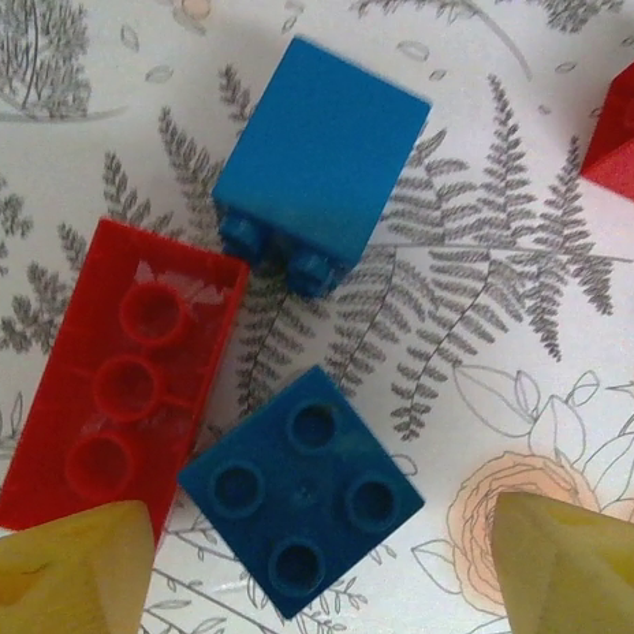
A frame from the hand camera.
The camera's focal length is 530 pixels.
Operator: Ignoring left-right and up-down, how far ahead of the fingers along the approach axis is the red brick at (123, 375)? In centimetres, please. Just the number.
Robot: 2.4
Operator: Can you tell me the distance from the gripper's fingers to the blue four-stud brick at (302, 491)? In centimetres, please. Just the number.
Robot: 0.8
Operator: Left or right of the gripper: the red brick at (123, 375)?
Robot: left
